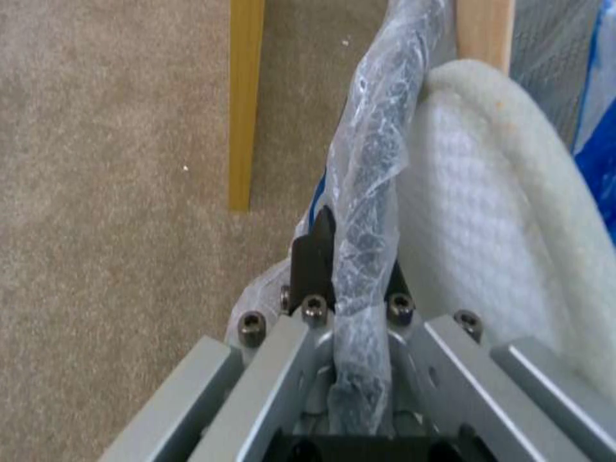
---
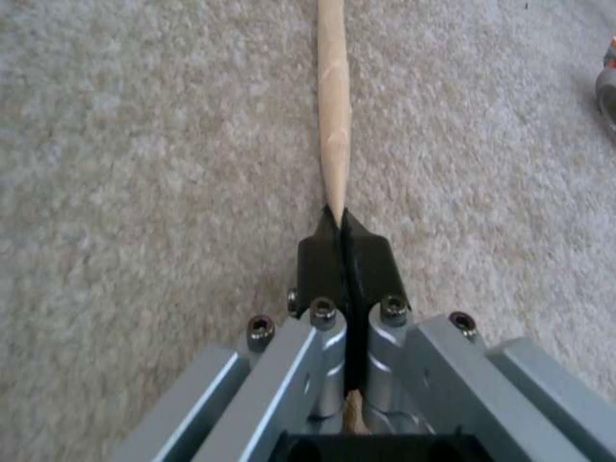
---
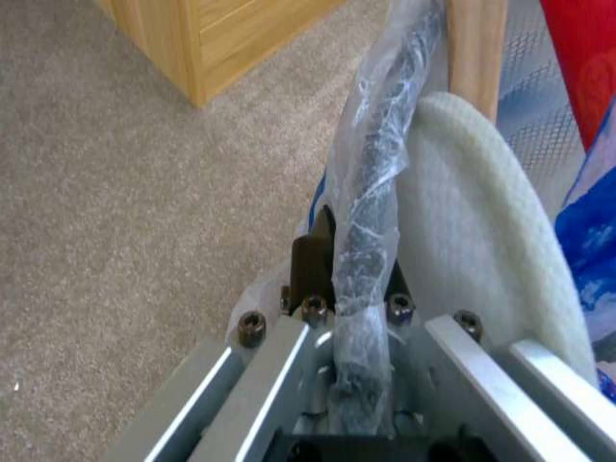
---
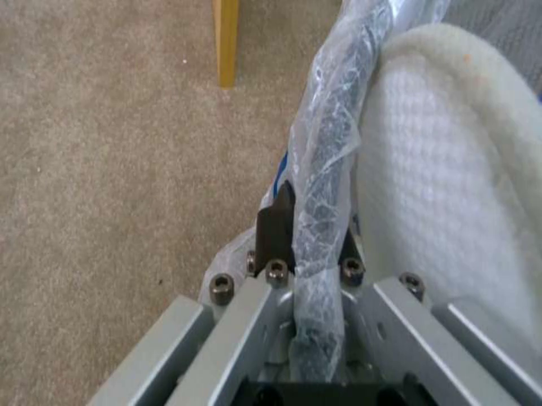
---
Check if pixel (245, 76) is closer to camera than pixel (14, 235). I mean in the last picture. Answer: No
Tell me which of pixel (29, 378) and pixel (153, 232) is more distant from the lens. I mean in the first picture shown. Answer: pixel (153, 232)
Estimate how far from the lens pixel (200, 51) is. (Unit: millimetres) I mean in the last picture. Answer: 488
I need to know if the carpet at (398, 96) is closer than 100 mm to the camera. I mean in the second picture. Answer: No
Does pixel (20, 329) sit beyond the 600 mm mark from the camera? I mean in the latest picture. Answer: No
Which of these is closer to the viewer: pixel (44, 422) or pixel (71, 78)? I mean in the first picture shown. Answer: pixel (44, 422)
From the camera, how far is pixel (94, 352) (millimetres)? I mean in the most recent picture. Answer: 294
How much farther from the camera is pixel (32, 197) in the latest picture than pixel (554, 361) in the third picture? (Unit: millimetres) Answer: 268
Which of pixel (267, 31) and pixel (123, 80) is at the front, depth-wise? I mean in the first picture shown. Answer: pixel (123, 80)
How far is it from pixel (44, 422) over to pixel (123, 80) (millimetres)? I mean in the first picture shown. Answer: 326
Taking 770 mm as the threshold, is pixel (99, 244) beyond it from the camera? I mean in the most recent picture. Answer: No
